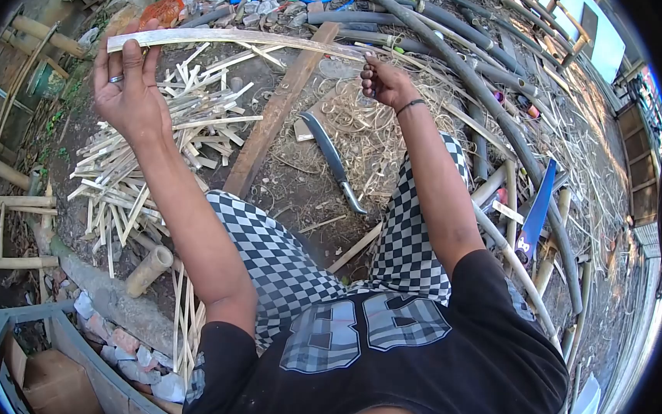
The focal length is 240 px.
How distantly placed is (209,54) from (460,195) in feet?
3.836

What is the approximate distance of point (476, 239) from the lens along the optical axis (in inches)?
12.30

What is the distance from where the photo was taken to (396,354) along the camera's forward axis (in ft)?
0.664

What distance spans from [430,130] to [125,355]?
1.209 meters

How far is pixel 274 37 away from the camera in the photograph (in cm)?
25.8

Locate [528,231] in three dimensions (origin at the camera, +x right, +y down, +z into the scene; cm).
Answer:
(79.8, 9.0, 70.1)

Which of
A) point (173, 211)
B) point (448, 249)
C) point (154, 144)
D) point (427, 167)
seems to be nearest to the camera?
point (154, 144)

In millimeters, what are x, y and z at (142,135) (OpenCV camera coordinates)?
(-185, -74, 173)

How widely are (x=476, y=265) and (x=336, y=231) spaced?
50.2 cm

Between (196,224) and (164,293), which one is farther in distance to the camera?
(164,293)

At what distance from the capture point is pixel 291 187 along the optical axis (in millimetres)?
748

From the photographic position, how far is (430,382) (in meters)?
0.153

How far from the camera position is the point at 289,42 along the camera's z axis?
10.93 inches

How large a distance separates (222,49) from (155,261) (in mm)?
967

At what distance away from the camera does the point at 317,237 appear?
0.728 m

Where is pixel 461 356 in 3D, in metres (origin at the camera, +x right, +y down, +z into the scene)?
(0.128, 0.141, 0.169)

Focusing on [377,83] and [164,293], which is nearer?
[377,83]

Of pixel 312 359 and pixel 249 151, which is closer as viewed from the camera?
pixel 312 359

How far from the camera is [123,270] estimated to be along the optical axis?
667 millimetres

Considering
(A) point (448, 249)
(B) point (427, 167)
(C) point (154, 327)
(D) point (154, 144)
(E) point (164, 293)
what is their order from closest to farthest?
(D) point (154, 144), (A) point (448, 249), (B) point (427, 167), (C) point (154, 327), (E) point (164, 293)

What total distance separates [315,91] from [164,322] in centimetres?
98.8

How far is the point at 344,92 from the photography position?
30.19 inches

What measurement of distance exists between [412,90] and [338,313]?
396 millimetres
